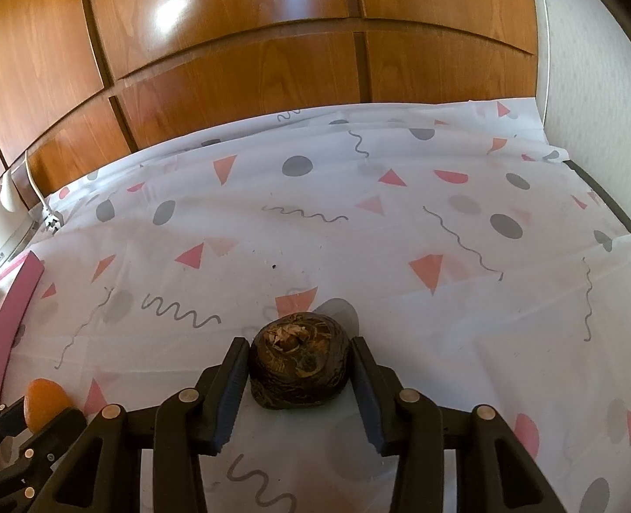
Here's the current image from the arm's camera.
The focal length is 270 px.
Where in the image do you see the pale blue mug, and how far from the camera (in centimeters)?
I can't tell, because I don't see any pale blue mug.
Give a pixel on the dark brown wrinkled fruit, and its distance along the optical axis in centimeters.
(299,370), 9.6 centimeters
